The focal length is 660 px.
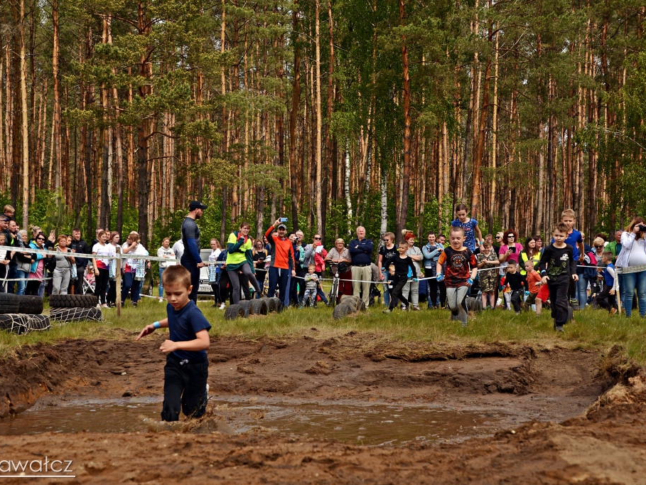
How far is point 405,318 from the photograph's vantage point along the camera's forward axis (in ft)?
42.1

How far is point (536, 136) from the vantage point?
4153 centimetres

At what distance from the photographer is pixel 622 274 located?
44.6 ft

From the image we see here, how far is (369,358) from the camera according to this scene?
10053mm

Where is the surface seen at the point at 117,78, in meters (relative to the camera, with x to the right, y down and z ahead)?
(-7.71, -6.15, 24.54)

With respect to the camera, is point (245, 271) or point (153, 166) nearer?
point (245, 271)

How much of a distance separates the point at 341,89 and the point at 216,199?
9200 millimetres

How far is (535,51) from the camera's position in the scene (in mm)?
34643

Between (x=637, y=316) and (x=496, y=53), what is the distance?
1961 cm

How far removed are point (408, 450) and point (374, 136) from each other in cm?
2660

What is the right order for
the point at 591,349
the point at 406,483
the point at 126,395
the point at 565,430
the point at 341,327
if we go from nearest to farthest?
the point at 406,483 < the point at 565,430 < the point at 126,395 < the point at 591,349 < the point at 341,327

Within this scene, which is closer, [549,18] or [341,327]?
[341,327]

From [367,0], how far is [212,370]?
2533 centimetres

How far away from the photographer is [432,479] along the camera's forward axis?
3991mm

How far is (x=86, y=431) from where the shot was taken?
5962 mm

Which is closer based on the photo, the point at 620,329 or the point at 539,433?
the point at 539,433

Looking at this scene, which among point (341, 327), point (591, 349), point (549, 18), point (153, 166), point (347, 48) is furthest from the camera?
point (153, 166)

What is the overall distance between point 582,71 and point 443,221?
512 inches

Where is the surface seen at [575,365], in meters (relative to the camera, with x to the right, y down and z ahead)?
(3.60, 1.74, 9.41)

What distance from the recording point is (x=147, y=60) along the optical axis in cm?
2632

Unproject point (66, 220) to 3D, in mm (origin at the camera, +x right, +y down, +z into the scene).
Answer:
(-12399, -1081, 31549)

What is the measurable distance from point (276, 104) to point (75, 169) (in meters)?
18.9

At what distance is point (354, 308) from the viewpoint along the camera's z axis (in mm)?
13967
